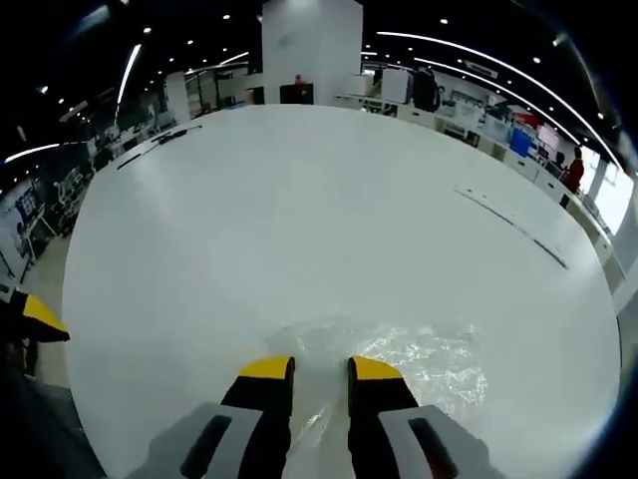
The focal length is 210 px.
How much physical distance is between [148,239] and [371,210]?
29.2 centimetres

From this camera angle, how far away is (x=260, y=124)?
0.615 meters

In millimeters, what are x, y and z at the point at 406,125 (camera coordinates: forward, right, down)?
(698, 359, -537)

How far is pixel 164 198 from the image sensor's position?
27.8 centimetres

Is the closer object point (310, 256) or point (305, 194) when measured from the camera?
point (310, 256)

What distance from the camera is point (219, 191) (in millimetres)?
278

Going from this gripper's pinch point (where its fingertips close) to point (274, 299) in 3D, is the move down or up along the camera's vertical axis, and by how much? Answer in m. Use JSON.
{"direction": "up", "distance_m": 0.020}

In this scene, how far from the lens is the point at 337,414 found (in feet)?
0.333

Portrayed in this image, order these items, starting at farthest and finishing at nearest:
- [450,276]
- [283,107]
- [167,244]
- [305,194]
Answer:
[283,107] > [305,194] > [167,244] > [450,276]

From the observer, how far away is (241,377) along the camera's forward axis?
0.080 m

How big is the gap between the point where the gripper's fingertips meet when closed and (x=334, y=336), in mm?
12

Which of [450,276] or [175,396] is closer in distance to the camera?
[175,396]

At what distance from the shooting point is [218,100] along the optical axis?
12.494ft

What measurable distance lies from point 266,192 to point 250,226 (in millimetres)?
73

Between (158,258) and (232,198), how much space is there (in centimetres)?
12.9

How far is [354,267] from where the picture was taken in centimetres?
18.3

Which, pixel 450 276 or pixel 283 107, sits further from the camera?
pixel 283 107

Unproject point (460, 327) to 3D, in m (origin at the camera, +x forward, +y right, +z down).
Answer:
(0.139, 0.117, 0.061)

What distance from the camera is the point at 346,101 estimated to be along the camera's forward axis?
80.76 inches

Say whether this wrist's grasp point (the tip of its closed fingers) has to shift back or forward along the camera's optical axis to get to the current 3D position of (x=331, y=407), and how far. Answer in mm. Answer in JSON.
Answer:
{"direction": "back", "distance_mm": 23}

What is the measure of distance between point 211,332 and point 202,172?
1.080 ft

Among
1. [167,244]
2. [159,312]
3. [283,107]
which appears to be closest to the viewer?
[159,312]

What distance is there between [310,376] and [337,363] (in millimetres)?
20

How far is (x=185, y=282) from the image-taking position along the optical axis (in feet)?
0.545

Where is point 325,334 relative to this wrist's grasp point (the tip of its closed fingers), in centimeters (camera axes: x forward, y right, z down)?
(1.3, -0.7, 0.1)

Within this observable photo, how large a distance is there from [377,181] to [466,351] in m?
0.261

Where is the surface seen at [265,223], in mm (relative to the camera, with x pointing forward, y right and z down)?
(225, -60, -35)
